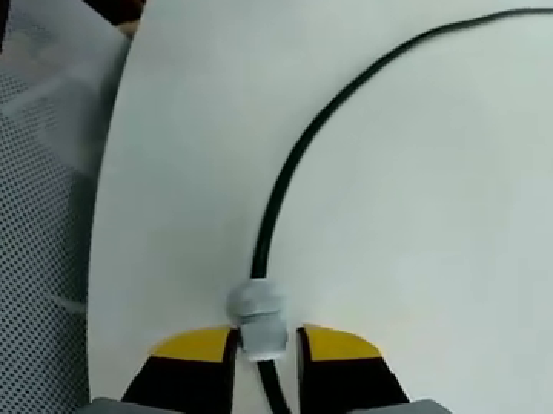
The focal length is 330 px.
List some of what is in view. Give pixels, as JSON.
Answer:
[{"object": "cable gland", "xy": [255, 316]}]

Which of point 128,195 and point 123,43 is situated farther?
point 123,43

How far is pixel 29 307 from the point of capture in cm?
14.5

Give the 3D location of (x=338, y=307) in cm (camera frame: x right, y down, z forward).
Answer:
(2.7, 4.3, 13.3)

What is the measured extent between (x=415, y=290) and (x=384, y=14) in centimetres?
21.3

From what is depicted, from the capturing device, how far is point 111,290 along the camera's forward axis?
0.146 m

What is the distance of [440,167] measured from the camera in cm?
15.5

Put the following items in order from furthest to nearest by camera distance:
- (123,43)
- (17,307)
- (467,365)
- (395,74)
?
(123,43) → (395,74) → (17,307) → (467,365)

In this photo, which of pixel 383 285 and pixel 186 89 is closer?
pixel 383 285

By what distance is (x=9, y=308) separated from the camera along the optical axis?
13.3 centimetres

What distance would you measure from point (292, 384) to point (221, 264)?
63 millimetres

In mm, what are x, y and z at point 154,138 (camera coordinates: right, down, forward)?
(-75, -41, 187)

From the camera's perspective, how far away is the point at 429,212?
0.479ft

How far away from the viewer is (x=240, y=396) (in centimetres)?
12.0

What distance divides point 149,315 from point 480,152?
0.192m

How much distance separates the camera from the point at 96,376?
0.126 meters

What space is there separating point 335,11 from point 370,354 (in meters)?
0.248

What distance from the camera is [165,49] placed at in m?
0.231
